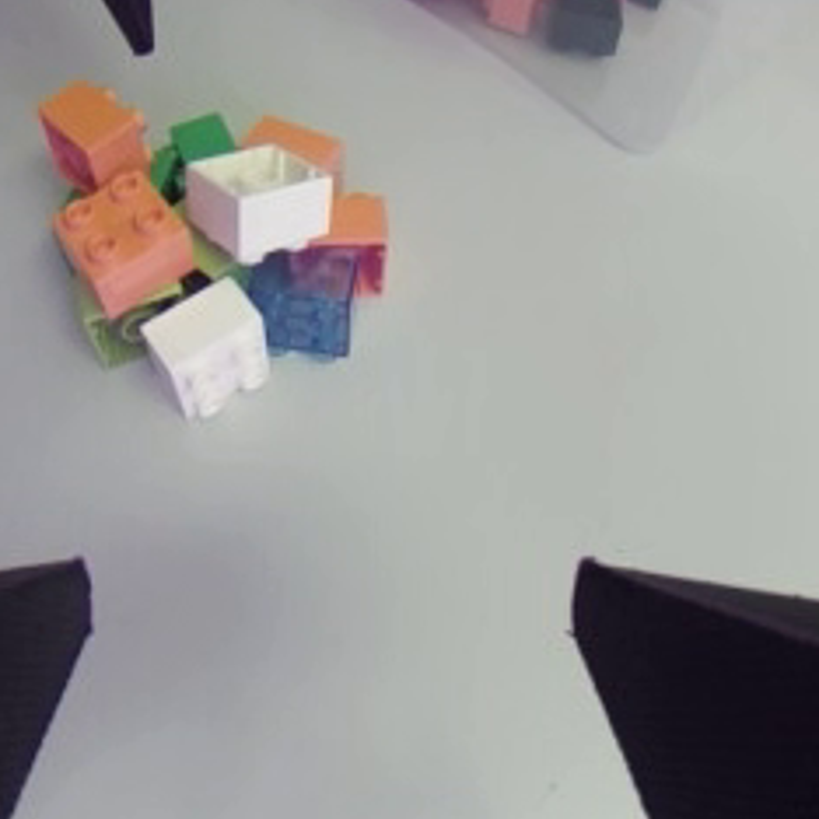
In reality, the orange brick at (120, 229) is 3 centimetres wide.
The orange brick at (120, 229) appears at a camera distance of 22 centimetres.
